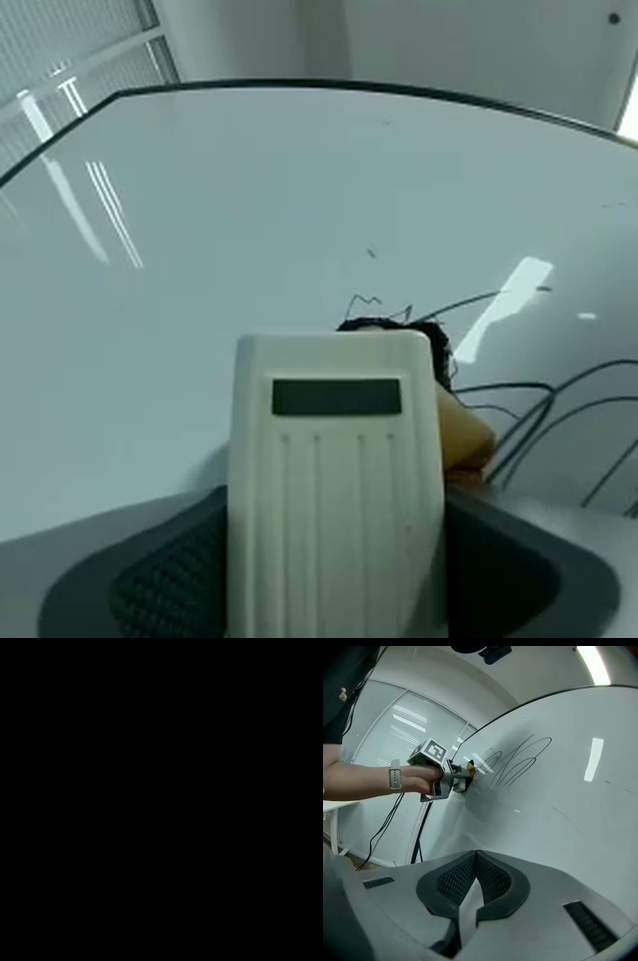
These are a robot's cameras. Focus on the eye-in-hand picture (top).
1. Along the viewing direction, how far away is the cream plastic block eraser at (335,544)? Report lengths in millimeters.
The camera is separated from the cream plastic block eraser at (335,544) by 67 mm.
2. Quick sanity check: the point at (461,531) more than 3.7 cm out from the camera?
Yes
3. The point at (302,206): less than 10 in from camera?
Yes
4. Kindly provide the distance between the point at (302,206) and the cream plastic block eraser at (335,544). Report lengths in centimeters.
The 3D distance between the point at (302,206) and the cream plastic block eraser at (335,544) comes to 18.0 cm.
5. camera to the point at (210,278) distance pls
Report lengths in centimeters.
The range from the camera to the point at (210,278) is 17.3 cm.
